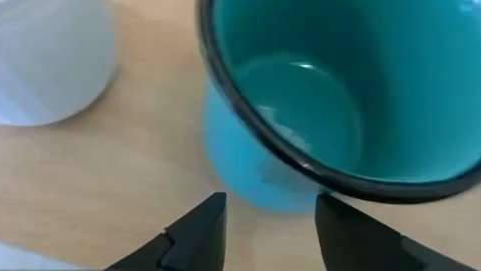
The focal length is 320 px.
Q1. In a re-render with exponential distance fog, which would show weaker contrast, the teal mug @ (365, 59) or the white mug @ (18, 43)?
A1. the teal mug

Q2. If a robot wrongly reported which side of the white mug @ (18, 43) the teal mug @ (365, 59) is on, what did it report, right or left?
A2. left

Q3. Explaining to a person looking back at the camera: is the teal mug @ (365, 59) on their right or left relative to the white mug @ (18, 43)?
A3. left

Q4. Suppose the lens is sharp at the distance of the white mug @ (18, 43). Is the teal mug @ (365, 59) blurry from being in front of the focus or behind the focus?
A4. behind the focus

